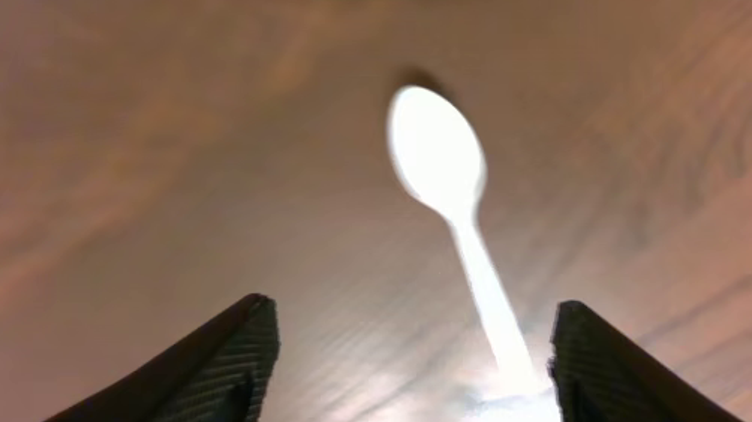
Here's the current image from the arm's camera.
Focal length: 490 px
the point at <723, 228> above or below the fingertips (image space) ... above
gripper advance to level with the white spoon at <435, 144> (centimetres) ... 15.0
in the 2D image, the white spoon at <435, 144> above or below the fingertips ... above
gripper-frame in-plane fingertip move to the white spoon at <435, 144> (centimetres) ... right 1.1, down 2.3
